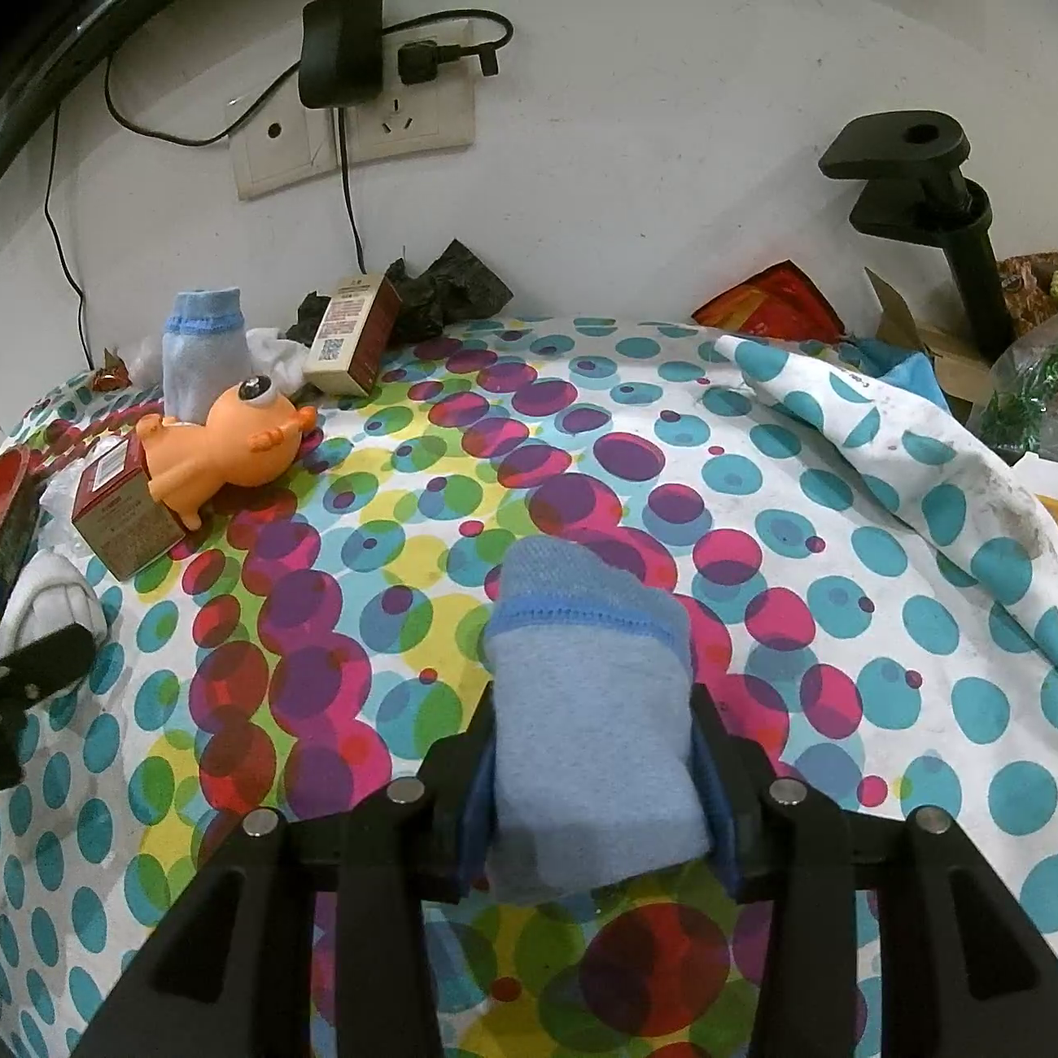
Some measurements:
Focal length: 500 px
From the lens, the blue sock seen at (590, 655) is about 0.09 meters away.
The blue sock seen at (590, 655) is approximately 0.04 meters in width.
